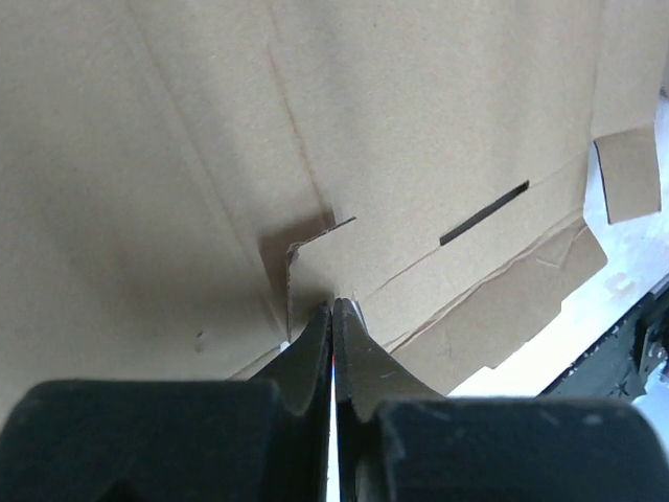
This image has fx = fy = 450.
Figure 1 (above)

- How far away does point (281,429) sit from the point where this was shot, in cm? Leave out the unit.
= 3.8
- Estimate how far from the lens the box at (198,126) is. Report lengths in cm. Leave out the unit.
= 11.0
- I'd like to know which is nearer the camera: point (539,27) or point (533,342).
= point (539,27)
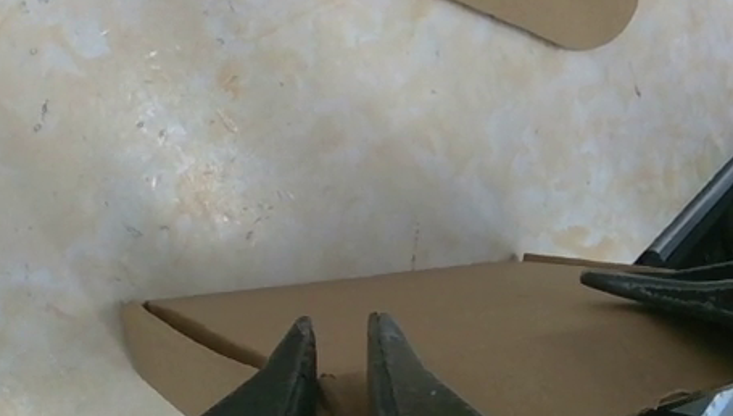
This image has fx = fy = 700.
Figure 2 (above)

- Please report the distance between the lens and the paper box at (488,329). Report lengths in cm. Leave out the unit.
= 20.4
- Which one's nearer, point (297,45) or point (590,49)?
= point (297,45)
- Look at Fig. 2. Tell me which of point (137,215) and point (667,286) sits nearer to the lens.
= point (667,286)
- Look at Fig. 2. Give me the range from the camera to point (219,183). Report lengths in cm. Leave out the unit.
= 27.7
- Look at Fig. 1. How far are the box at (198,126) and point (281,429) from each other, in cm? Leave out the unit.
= 8.9
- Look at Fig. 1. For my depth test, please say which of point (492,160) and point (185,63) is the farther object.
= point (492,160)
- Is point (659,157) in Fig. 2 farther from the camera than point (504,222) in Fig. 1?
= Yes
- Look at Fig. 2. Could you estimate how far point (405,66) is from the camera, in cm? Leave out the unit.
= 33.0
